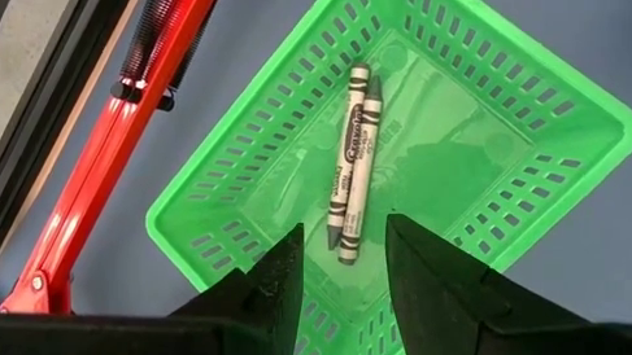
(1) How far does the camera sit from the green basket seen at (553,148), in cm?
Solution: Approx. 17.0 centimetres.
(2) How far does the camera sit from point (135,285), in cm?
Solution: Approx. 25.0 centimetres.
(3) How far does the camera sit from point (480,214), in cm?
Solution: Approx. 18.7 centimetres.
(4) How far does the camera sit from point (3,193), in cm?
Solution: Approx. 25.4 centimetres.
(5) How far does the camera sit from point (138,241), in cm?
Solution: Approx. 24.9 centimetres.
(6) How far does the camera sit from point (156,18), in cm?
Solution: Approx. 17.8 centimetres.
